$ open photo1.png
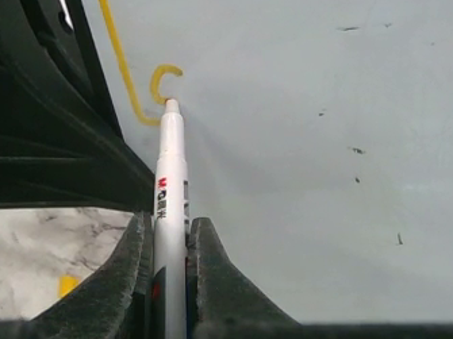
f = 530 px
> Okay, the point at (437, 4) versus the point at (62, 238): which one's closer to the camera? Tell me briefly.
The closer one is the point at (437, 4).
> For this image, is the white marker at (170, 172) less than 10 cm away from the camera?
No
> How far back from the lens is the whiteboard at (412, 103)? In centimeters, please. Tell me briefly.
The camera is 16.5 cm from the whiteboard at (412, 103).
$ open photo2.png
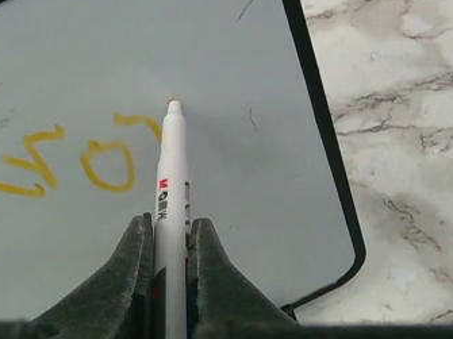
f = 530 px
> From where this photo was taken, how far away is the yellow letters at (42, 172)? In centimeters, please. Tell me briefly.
Looks like 18.1 cm.
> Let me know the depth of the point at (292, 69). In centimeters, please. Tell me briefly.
Approximately 18.4 cm.
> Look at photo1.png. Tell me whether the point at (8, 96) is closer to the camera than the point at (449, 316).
Yes
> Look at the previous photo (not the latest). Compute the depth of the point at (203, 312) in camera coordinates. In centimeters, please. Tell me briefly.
I'd say 8.4 cm.
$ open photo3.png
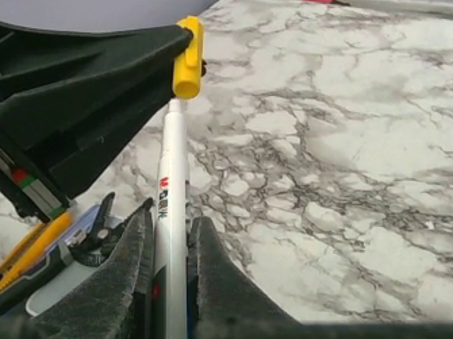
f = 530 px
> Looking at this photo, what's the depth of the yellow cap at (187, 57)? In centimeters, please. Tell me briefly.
Looks like 20.5 cm.
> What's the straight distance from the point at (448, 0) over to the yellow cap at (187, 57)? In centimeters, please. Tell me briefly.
57.4 cm or so.
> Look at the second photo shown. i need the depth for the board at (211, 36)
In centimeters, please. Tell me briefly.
About 16.8 cm.
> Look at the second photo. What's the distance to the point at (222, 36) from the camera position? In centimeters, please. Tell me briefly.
Estimated at 16.9 cm.
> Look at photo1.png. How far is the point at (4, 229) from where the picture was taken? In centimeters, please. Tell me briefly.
Somewhere near 35.0 cm.
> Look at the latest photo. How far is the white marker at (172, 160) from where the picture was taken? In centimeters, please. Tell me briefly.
It's about 16.0 cm away.
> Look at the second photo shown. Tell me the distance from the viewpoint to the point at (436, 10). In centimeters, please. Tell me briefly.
Looks like 36.5 cm.
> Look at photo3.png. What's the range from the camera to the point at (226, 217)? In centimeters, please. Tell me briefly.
I'd say 47.5 cm.
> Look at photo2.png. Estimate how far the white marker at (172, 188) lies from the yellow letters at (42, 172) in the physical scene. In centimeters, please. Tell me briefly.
Straight line: 5.6 cm.
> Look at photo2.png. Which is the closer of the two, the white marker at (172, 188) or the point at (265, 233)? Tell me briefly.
The white marker at (172, 188) sits closer.
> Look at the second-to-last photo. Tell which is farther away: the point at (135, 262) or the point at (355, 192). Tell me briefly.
The point at (355, 192) is the farther one.
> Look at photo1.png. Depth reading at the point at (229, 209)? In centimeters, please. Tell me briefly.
I'd estimate 21.0 cm.
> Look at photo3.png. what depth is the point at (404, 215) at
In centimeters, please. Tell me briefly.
Looks like 43.5 cm.
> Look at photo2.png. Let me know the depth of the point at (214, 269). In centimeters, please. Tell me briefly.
About 10.7 cm.
